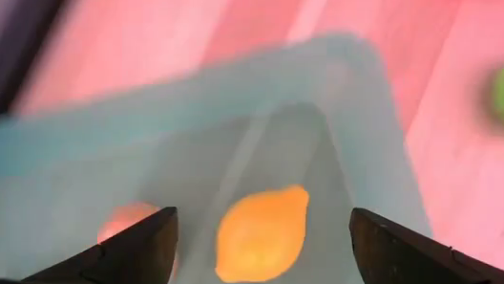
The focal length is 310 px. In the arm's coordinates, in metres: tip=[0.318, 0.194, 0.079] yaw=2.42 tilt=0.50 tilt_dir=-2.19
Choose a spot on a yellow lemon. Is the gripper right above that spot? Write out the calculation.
Yellow lemon: pixel (262, 234)
Going straight down, the gripper lands at: (264, 219)
Error right in the picture ≈ -0.001 m
Error up in the picture ≈ -0.006 m
Picture right, in the arm's axes = (cos(yaw), sin(yaw)) = (cos(2.42), sin(2.42)) = (-0.751, 0.661)
Picture up, in the arm's axes = (-sin(yaw), cos(yaw)) = (-0.661, -0.751)
Move = error right * picture right + error up * picture up = -0.001 * (-0.751, 0.661) + (-0.006) * (-0.661, -0.751) = (0.005, 0.004) m
Goal = tip + move = (0.318, 0.194) + (0.005, 0.004) = (0.323, 0.198) m
Distance to move = sqrt(0.005^2 + 0.004^2) = 0.006 m
Lined up (within 0.02 m)? 0.006 < 0.02, so yes
